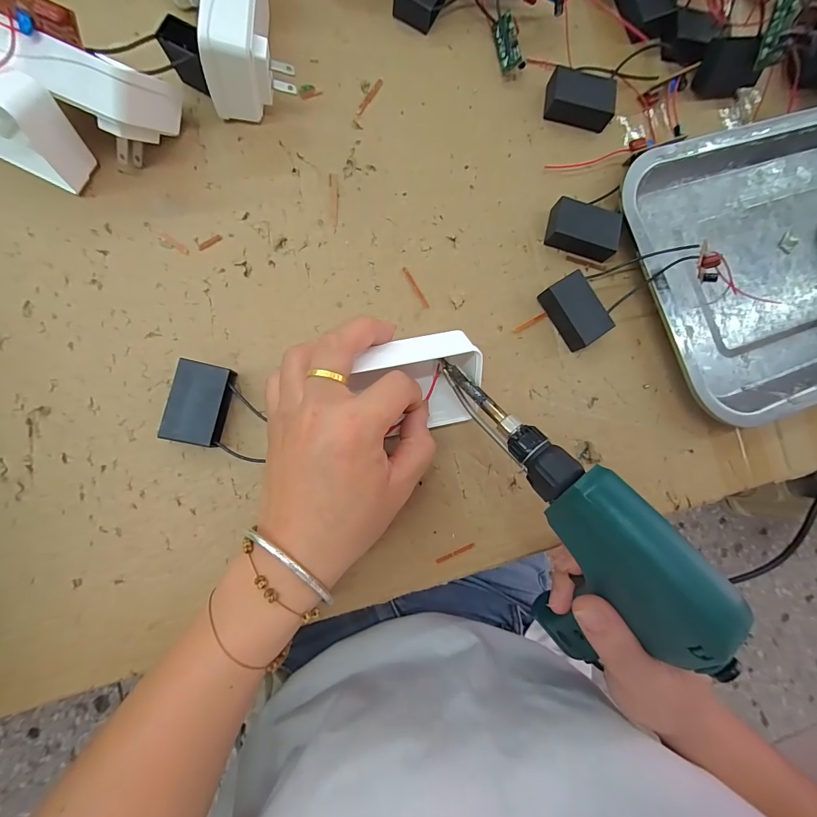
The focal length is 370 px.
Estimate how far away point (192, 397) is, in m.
0.213
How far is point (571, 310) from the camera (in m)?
0.252
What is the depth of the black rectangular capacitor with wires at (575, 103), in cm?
27.8
